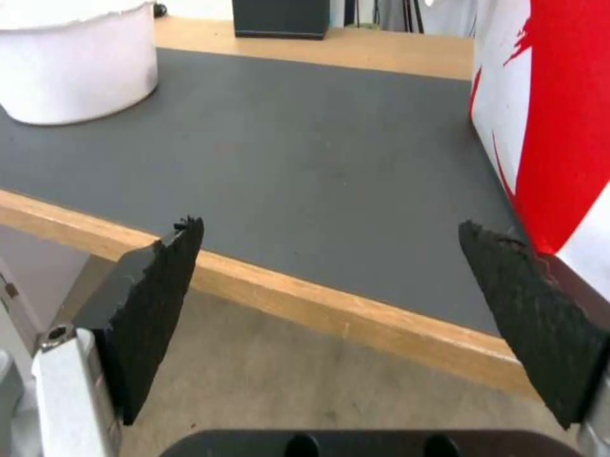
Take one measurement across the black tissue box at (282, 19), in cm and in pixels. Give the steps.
Real span ≈ 23.1 cm
Opposite edges: (234, 19), (329, 19)
Apparent span = 329 - 234 = 95 px
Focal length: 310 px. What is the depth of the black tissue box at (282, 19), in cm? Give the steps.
Distance from the camera = focal length * real span / apparent span = 310 * 23.1 / 95 = 75.4 cm
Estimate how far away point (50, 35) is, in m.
0.337
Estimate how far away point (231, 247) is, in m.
0.255
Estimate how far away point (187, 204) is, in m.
0.287
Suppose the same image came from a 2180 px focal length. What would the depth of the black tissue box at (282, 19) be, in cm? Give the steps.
Distance from the camera = focal length * real span / apparent span = 2180 * 23.1 / 95 = 530.1 cm
